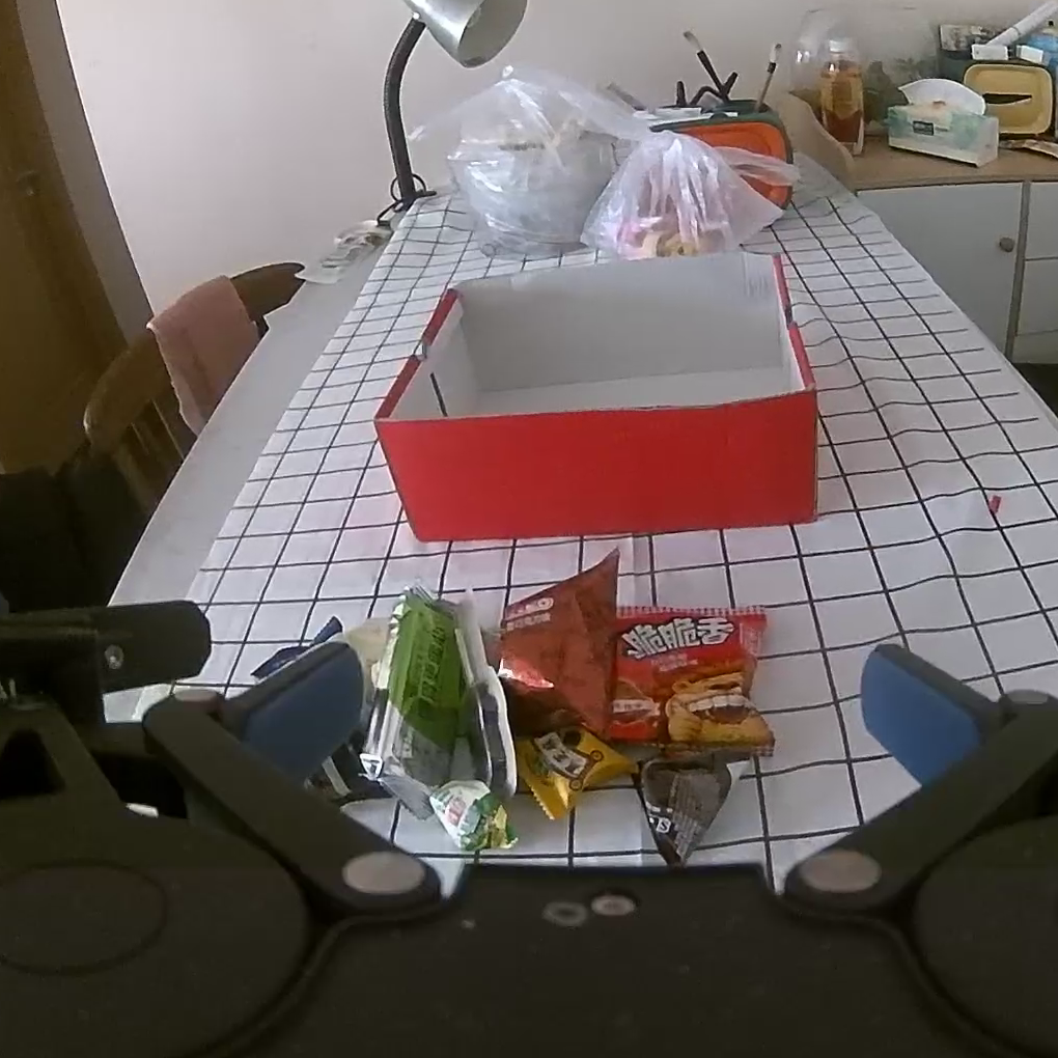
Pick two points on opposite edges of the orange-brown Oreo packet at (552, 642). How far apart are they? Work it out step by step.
Real size ≈ 5.7 cm
Edge pixels: (500, 640), (614, 645)
Size in pixels = √((614 − 500)² + (645 − 640)²) = 114 px
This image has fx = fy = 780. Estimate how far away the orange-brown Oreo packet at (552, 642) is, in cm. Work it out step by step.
Distance from the camera = focal length × real size ÷ size in pixels = 780 × 5.7 ÷ 114 = 39.0 cm
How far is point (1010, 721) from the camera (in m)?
0.079
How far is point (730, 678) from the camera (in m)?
0.370
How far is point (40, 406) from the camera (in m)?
2.059
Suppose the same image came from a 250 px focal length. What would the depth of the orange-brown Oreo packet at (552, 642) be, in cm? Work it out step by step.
Distance from the camera = focal length × real size ÷ size in pixels = 250 × 5.7 ÷ 114 = 12.5 cm
